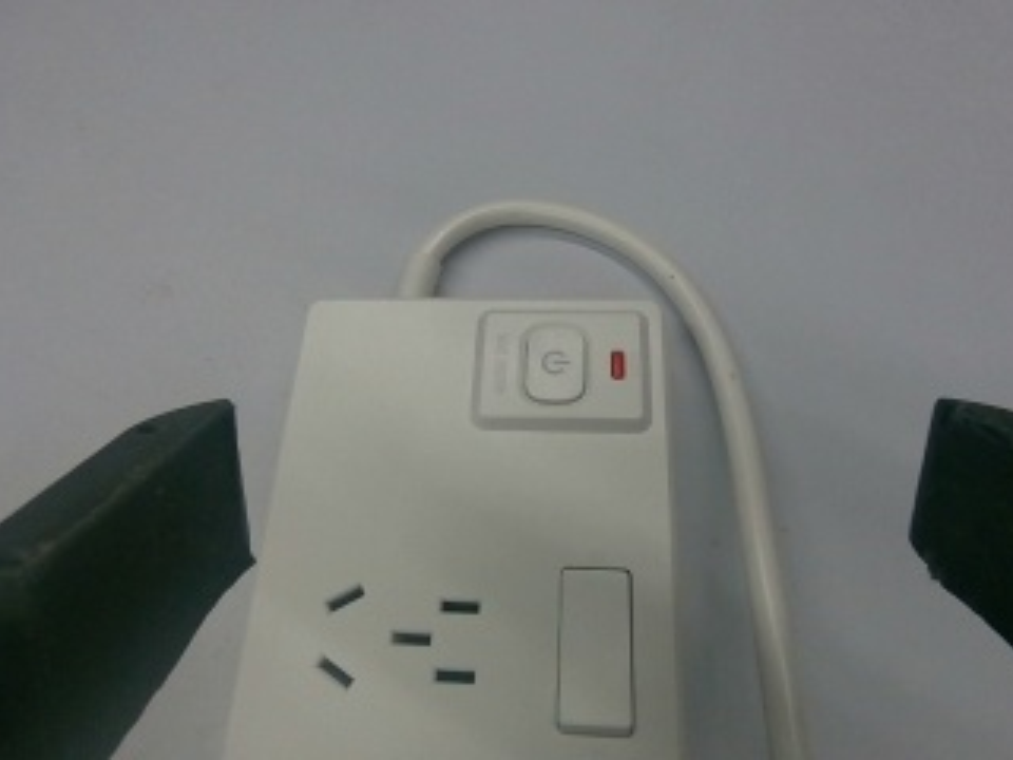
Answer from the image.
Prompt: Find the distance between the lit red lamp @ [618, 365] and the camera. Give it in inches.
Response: Roughly 5.9 inches.

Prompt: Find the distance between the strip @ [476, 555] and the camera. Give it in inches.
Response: Roughly 5.4 inches.

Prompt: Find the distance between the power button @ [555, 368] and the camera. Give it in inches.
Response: Roughly 5.9 inches.

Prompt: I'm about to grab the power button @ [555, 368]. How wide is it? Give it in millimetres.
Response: About 13 millimetres.

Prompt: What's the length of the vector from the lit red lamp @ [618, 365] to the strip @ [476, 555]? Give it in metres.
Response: Roughly 0.050 metres in a straight line.

